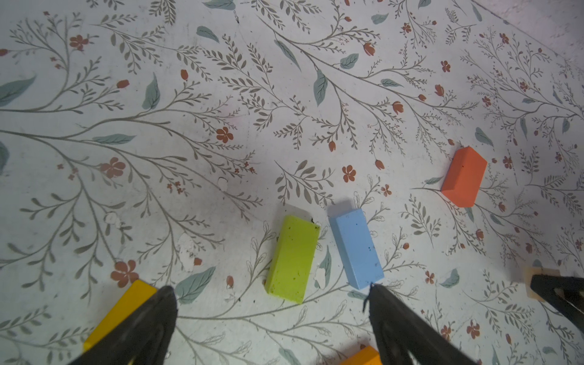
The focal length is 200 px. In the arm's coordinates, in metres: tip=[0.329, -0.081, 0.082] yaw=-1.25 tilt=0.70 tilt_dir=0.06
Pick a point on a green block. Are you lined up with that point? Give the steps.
Green block: at (292, 258)
Spot straight below the gripper: (252, 266)
Offset right in the image ≈ 0.032 m
Offset up in the image ≈ 0.006 m
Image right, in the arm's axes = (cos(yaw), sin(yaw)) = (cos(-1.25), sin(-1.25)) = (0.315, -0.949)
Image up, in the arm's axes = (-sin(yaw), cos(yaw)) = (0.949, 0.315)
Move = offset right × image right + offset up × image up = 0.032 × (0.315, -0.949) + 0.006 × (0.949, 0.315) = (0.016, -0.028) m
New position = tip + move = (0.329, -0.081) + (0.016, -0.028) = (0.345, -0.109) m
Length of the move = √(0.016² + (-0.028)²) = 0.032 m
Lined up (within 0.02 m)? 0.032 ≥ 0.02, so no
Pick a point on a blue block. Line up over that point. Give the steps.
Blue block: at (355, 248)
Spot straight below the gripper: (252, 266)
Offset right in the image ≈ 0.090 m
Offset up in the image ≈ 0.012 m
Image right, in the arm's axes = (cos(yaw), sin(yaw)) = (cos(-1.25), sin(-1.25)) = (0.315, -0.949)
Image up, in the arm's axes = (-sin(yaw), cos(yaw)) = (0.949, 0.315)
Move = offset right × image right + offset up × image up = 0.090 × (0.315, -0.949) + 0.012 × (0.949, 0.315) = (0.040, -0.082) m
New position = tip + move = (0.329, -0.081) + (0.040, -0.082) = (0.369, -0.163) m
Length of the move = √(0.040² + (-0.082)²) = 0.091 m
Lined up already (within 0.02 m)? 0.091 ≥ 0.02, so no
